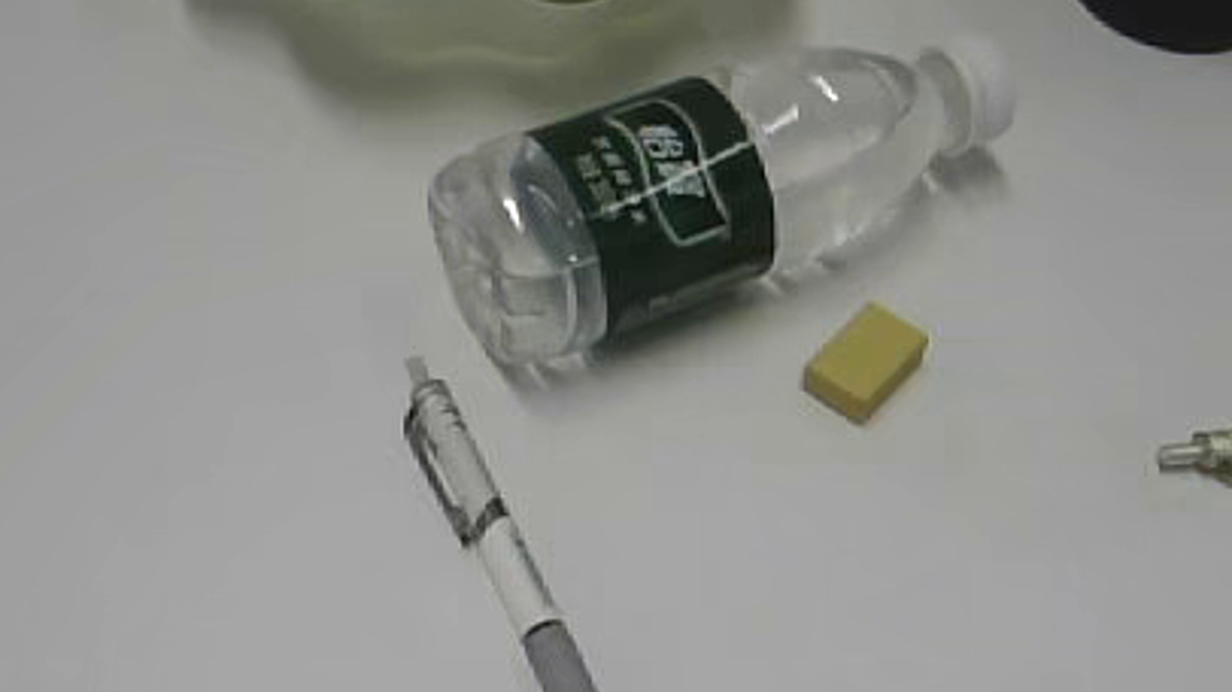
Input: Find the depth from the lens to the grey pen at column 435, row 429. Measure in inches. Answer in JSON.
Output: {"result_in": 15.6}
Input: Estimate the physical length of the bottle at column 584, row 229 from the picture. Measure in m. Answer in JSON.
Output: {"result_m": 0.175}
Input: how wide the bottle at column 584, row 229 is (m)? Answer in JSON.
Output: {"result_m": 0.056}
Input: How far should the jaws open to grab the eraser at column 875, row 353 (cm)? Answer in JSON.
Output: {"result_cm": 2.3}
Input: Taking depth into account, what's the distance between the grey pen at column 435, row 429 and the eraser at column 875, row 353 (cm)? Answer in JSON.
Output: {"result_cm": 12.3}
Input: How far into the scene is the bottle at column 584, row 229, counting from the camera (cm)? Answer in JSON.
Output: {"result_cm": 38.3}
